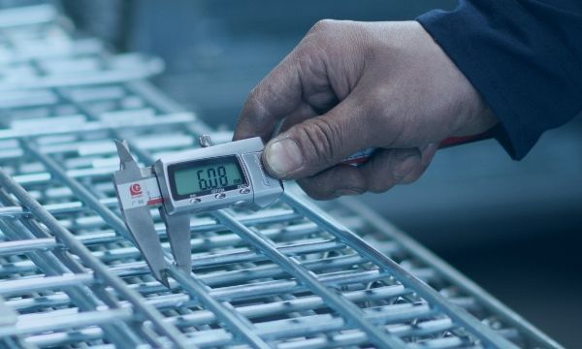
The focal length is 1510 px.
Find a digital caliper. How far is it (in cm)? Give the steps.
Pixel: (198, 192)
Opposite edges: (122, 212), (486, 134)
Size in the image = √((486 - 122)² + (212 - 134)²) = 372 px
Actual size ≈ 18.3 cm
Depth = focal length · actual size / size in the image = 1510 · 18.3 / 372 = 74.3 cm
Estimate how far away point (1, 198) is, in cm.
77.0
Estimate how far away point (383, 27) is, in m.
0.810
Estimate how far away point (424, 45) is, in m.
0.805
